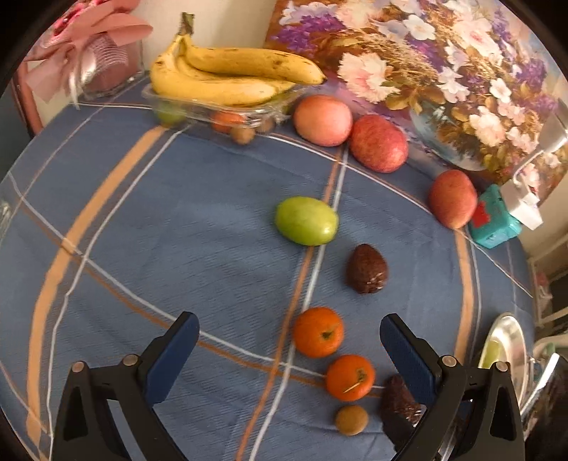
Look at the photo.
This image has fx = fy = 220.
(1) I'd like the distance from the camera to the green fruit at (306, 221). [m] Roughly is fine.
Solution: 0.16 m
(2) Who's farther from the camera here, the dark wrinkled fruit at (399, 404) or pixel (131, 244)?
Solution: pixel (131, 244)
(3) How far apart, point to point, are the green fruit at (306, 221) and the orange at (318, 332) (m)? Roughly is fine.
Solution: 0.08 m
(4) How far is pixel (110, 346) from me, looking through this camera (m)? Roughly is fine.
Solution: 0.11 m
(5) The small brown fruit at (351, 420) closer than 0.083 m to the lens?
Solution: no
(6) Distance from camera to the orange at (318, 332): does it exceed 0.2 m?
Solution: no
